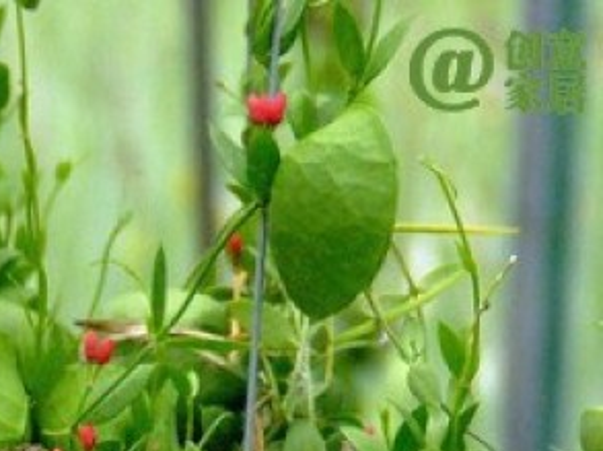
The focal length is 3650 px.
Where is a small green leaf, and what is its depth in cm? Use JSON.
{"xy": [334, 211], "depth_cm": 71.9}
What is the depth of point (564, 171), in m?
1.149
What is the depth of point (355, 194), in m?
0.718
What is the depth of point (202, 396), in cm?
81.8
